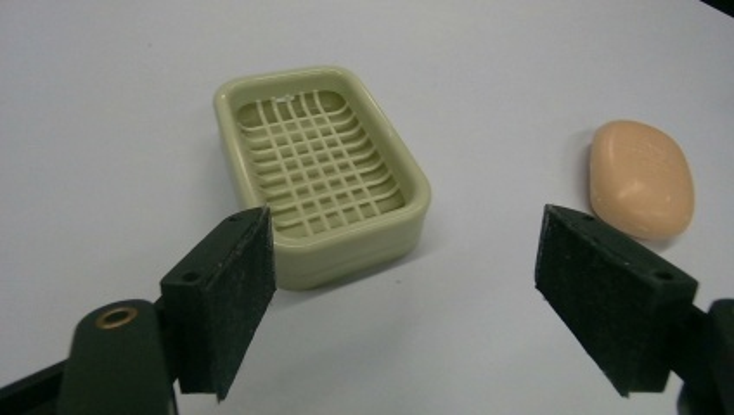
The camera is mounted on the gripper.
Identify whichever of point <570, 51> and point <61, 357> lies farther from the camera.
point <570, 51>
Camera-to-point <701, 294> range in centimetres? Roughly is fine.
20 cm
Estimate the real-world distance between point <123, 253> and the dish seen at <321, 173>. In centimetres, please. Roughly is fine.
10 cm
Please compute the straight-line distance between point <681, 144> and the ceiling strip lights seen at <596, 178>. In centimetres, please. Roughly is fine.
not found
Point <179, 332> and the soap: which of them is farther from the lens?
the soap
